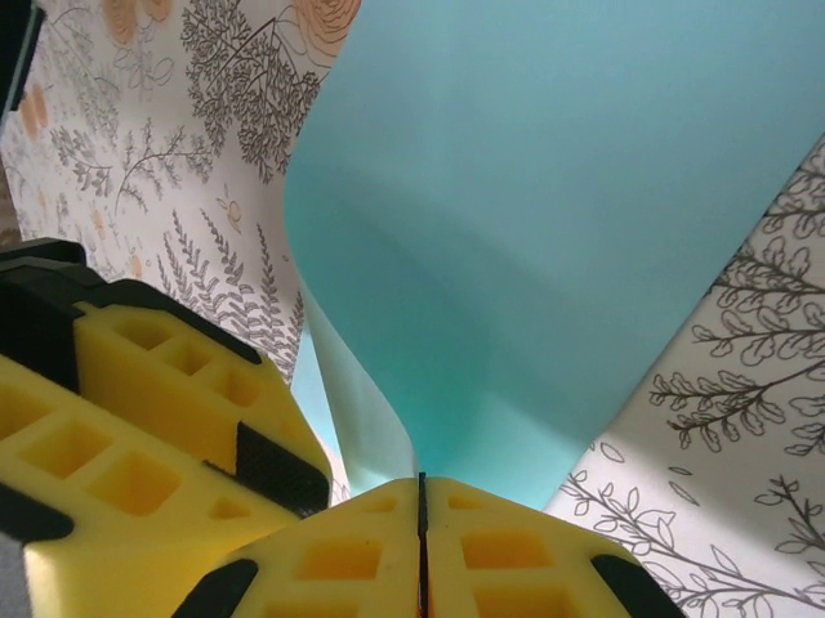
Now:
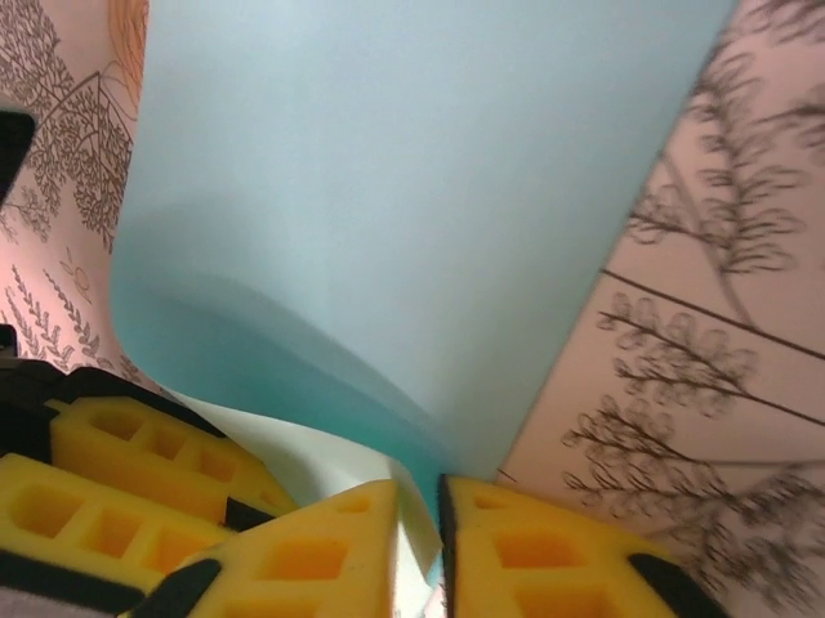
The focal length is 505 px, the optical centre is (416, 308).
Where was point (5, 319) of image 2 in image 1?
[158, 262]
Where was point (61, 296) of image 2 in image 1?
[213, 231]
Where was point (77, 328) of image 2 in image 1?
[225, 260]
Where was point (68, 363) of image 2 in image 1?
[212, 295]
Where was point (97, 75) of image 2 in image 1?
[273, 21]
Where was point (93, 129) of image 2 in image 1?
[263, 70]
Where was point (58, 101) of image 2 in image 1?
[235, 51]
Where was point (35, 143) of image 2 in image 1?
[209, 93]
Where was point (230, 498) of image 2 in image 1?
moved
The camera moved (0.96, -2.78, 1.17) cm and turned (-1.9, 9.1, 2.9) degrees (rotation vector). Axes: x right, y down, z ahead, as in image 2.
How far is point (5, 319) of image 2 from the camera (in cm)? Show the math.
Same point in image 1: (158, 262)
Lens distortion: small
Without the rotation = (158, 262) rotated by (1.9, -9.1, -2.9) degrees = (43, 256)
Disparity in y = 256 - 319 = -63 px
Pixels from centre = 256 - 308 = -52 px
Depth = (focal length × move down - pixels from centre × move ahead) / disparity = (505 × (-2.78) - (-52) × 1.17) / (-63) = (-1403.9 - (-60.84)) / (-63) = -1343.06 / (-63) = 21.3 cm
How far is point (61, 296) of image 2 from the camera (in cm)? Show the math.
Same point in image 1: (213, 231)
Lens distortion: small
Without the rotation = (213, 231) rotated by (1.9, -9.1, -2.9) degrees = (107, 220)
Disparity in y = 220 - 296 = -76 px
Pixels from centre = 220 - 308 = -88 px
Depth = (focal length × move down - pixels from centre × move ahead) / disparity = (505 × (-2.78) - (-88) × 1.17) / (-76) = (-1403.9 - (-102.96)) / (-76) = -1300.94 / (-76) = 17.1 cm
